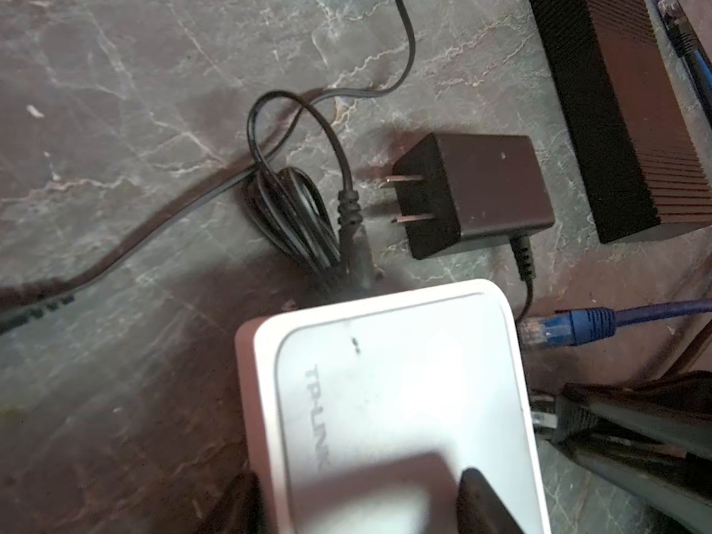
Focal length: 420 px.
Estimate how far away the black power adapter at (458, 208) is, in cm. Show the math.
Actual span ≈ 5.2 cm
Opposite edges: (395, 191), (537, 231)
Span in the image = √((537 − 395)² + (231 − 191)²) = 148 px
Depth = focal length × actual span ÷ span in the image = 420 × 5.2 ÷ 148 = 14.8 cm
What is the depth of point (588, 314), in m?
0.163
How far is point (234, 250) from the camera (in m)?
0.119
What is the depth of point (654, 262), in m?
0.226
